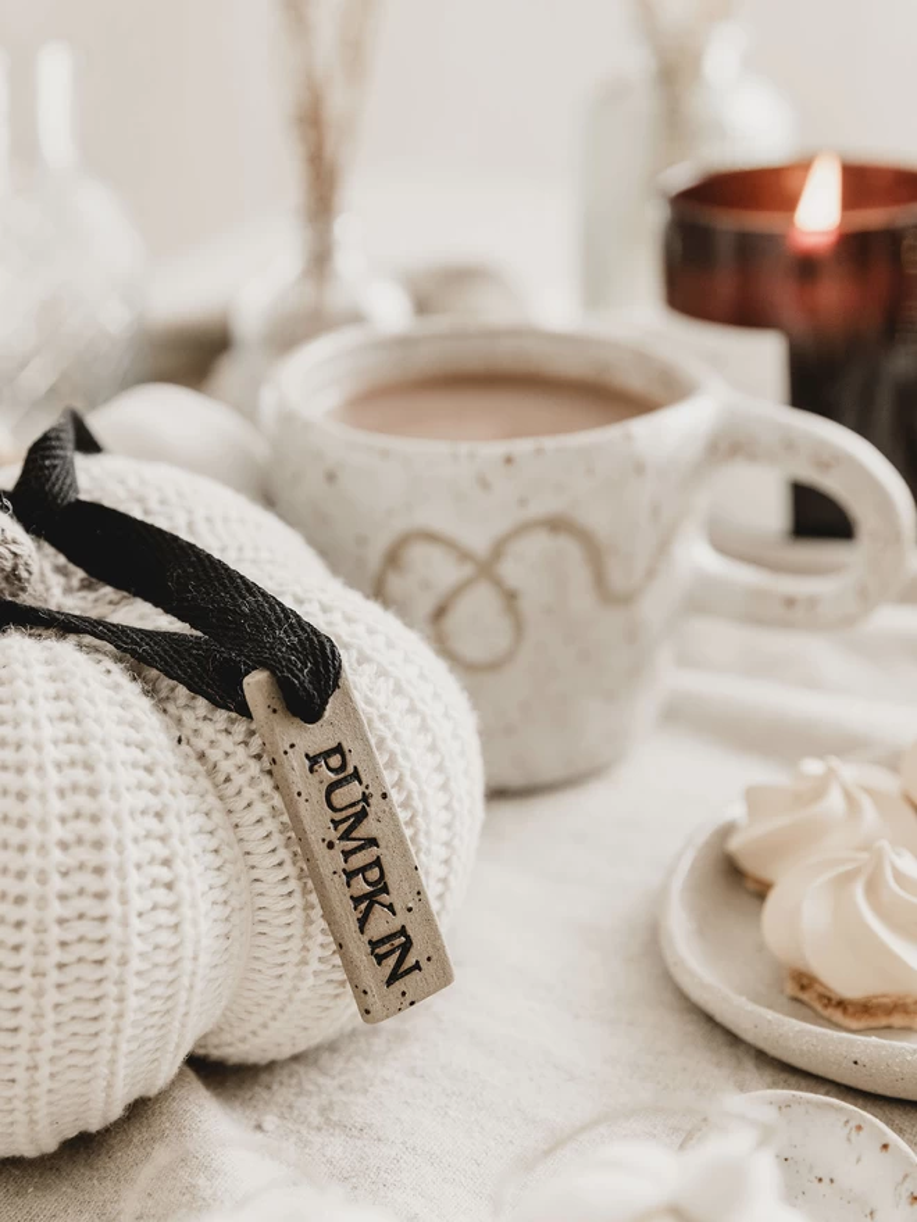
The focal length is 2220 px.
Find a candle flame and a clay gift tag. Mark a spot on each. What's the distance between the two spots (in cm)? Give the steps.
Candle flame: pixel (820, 196), depth ≈ 58.5 cm
Clay gift tag: pixel (353, 849), depth ≈ 39.6 cm
Difference in the image plane ≈ 19.0 cm
Depth difference = 58.5 - 39.6 = 18.9 cm
Total distance = √(difference in the image plane² + depth difference²) = √(19.0² + 18.9²) = 26.8 cm
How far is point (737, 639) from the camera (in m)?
0.591
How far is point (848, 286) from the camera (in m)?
0.560
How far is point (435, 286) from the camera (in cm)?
71.5
